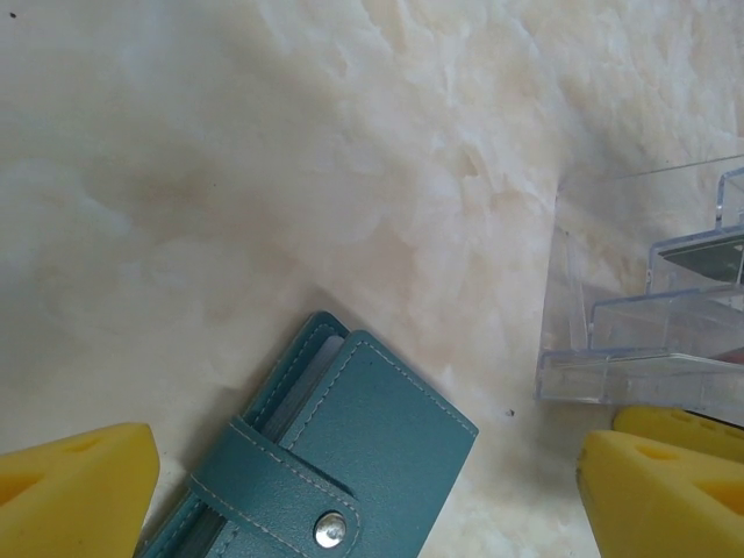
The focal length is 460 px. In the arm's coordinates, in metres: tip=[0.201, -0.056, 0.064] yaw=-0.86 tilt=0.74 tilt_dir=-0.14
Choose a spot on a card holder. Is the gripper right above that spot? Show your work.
Card holder: at (349, 453)
Going straight down, the gripper lands at: (276, 402)
Gap right in the image ≈ 0.019 m
Gap up in the image ≈ -0.016 m
Image right, in the arm's axes = (cos(yaw), sin(yaw)) = (cos(-0.86), sin(-0.86)) = (0.652, -0.758)
Image up, in the arm's axes = (-sin(yaw), cos(yaw)) = (0.758, 0.652)
Move = gap right × image right + gap up × image up = 0.019 × (0.652, -0.758) + (-0.016) × (0.758, 0.652) = (0.000, -0.025) m
New position = tip + move = (0.201, -0.056) + (0.000, -0.025) = (0.201, -0.081) m
Length of the move = √(0.000² + (-0.025)²) = 0.025 m
Lined up (within 0.02 m)? 0.025 ≥ 0.02, so no
